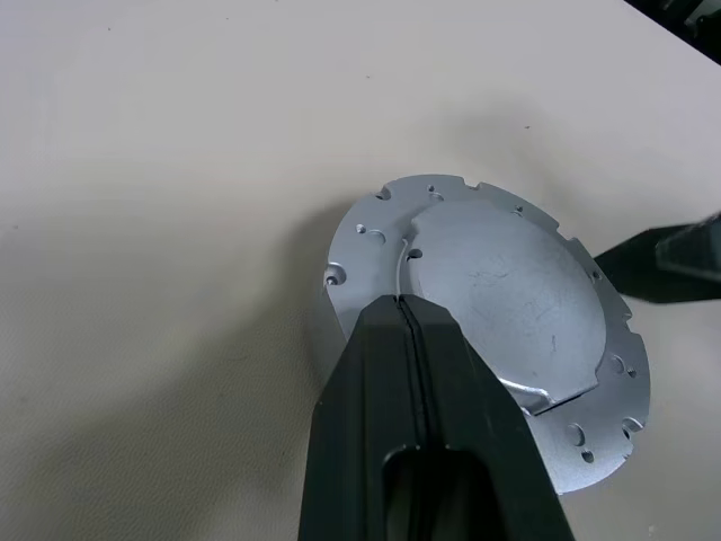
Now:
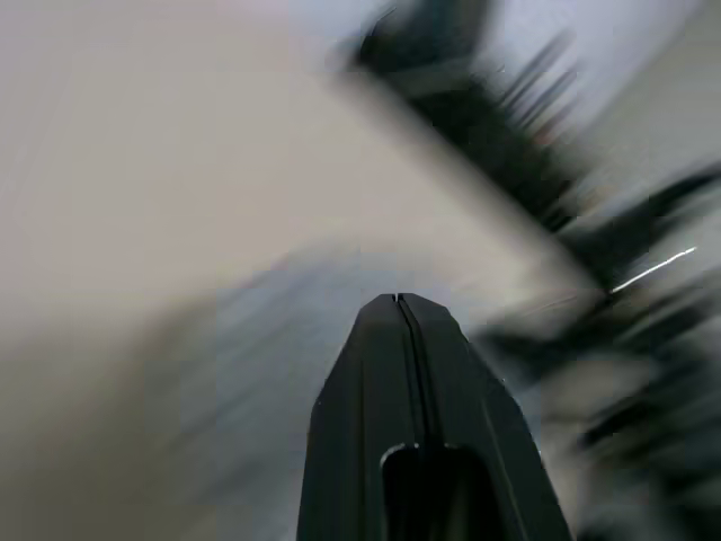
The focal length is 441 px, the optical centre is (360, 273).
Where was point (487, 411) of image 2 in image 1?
on the gripper
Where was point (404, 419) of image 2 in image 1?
on the gripper
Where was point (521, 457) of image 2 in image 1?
on the gripper
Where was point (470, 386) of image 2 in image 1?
on the gripper
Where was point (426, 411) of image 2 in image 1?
on the gripper
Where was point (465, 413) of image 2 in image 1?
on the gripper
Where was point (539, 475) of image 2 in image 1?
on the gripper
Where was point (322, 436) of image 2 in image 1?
on the gripper
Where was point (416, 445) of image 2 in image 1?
on the gripper
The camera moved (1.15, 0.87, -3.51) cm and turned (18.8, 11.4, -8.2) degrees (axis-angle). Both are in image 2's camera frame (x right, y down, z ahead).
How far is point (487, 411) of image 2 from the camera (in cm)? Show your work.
In image 1: it moves with the camera, so can't triangulate
Depth by eye ~ 6.1 cm
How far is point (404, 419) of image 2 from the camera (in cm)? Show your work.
In image 1: it moves with the camera, so can't triangulate
Depth by eye ~ 5.9 cm
